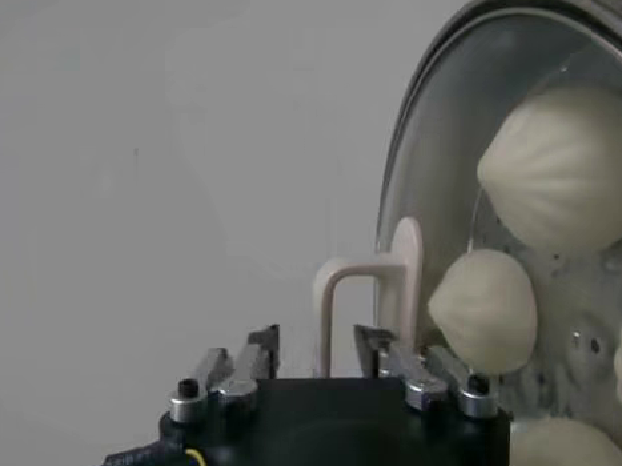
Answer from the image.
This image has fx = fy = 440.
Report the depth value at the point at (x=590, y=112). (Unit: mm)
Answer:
~186 millimeters.
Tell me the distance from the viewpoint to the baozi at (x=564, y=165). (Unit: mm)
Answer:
~184 millimeters.
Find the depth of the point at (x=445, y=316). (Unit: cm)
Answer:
~27.2 centimeters.
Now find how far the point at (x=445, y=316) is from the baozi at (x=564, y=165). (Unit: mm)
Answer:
~120 millimeters.
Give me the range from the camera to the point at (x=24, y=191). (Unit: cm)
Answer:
~48.0 centimeters.
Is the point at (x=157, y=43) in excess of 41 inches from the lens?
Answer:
No.
